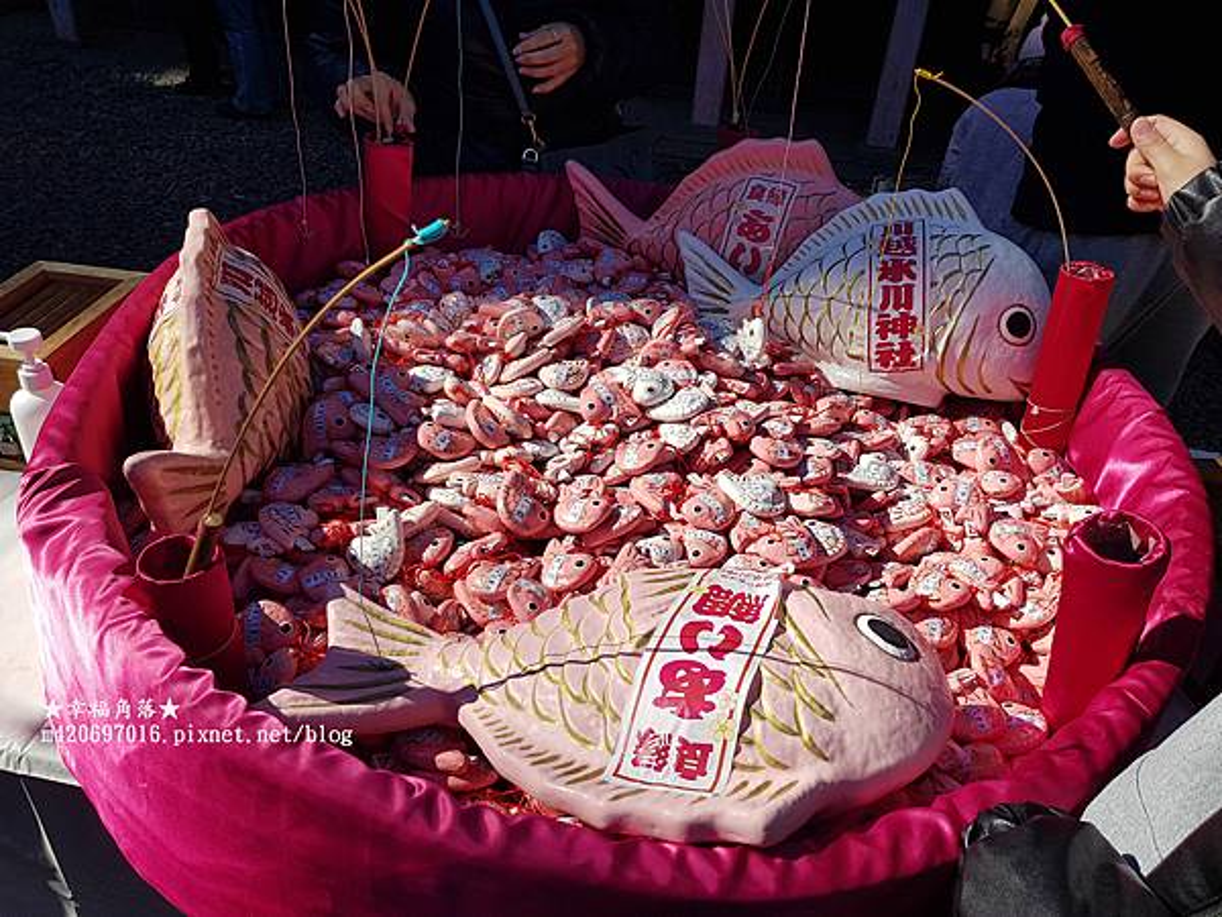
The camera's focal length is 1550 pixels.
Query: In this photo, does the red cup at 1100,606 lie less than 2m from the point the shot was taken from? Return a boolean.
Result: True
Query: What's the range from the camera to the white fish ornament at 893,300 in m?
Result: Around 1.637m.
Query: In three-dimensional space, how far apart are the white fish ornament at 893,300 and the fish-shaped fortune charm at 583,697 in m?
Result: Around 0.668m.
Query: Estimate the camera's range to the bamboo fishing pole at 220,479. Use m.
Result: Around 1.126m.
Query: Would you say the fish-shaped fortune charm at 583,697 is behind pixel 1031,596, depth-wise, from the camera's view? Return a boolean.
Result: False
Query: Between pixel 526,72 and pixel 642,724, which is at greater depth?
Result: Pixel 526,72.
